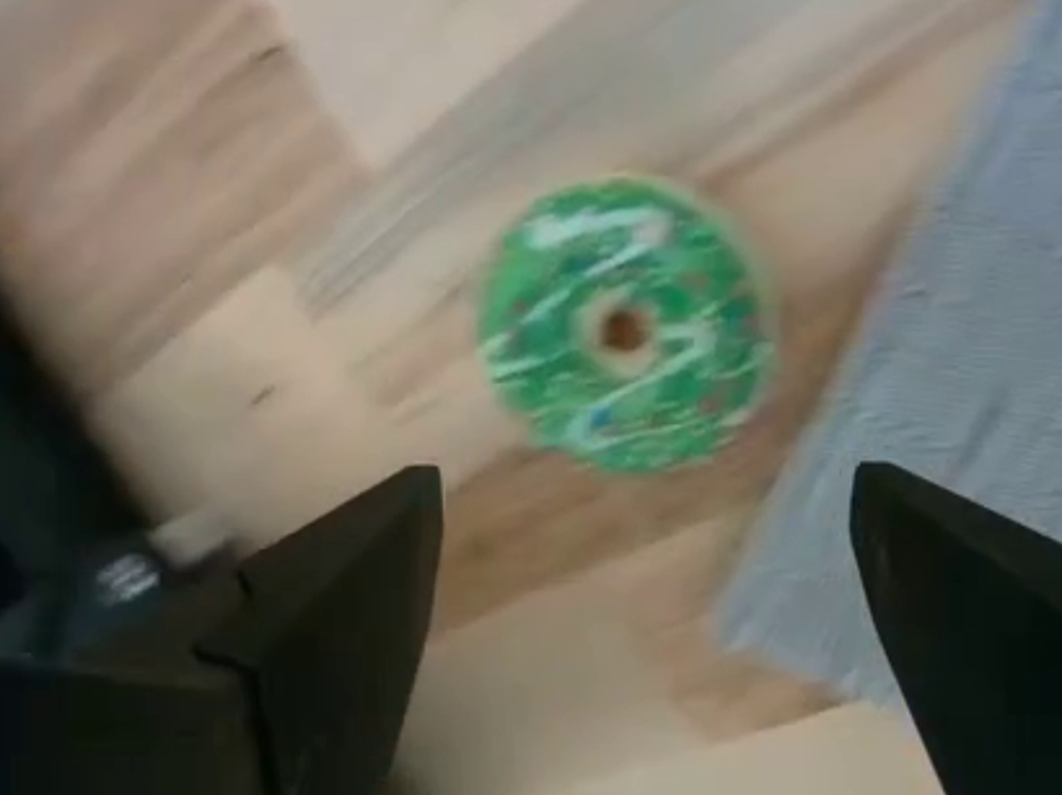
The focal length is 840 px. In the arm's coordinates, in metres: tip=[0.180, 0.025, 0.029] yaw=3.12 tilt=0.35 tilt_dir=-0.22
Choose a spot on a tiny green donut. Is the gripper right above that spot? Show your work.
Tiny green donut: pixel (625, 314)
Going straight down, the gripper lands at: (705, 423)
Offset right in the picture ≈ -0.013 m
Offset up in the picture ≈ 0.017 m
Picture right, in the arm's axes = (cos(yaw), sin(yaw)) = (cos(3.12), sin(3.12)) = (-1.000, 0.022)
Picture up, in the arm's axes = (-sin(yaw), cos(yaw)) = (-0.022, -1.000)
Move = offset right × picture right + offset up × picture up = -0.013 × (-1.000, 0.022) + 0.017 × (-0.022, -1.000) = (0.013, -0.017) m
Target = tip + move = (0.180, 0.025) + (0.013, -0.017) = (0.193, 0.008) m
Distance to move = √(0.013² + (-0.017)²) = 0.021 m
Lined up (within 0.02 m)? 0.021 ≥ 0.02, so no
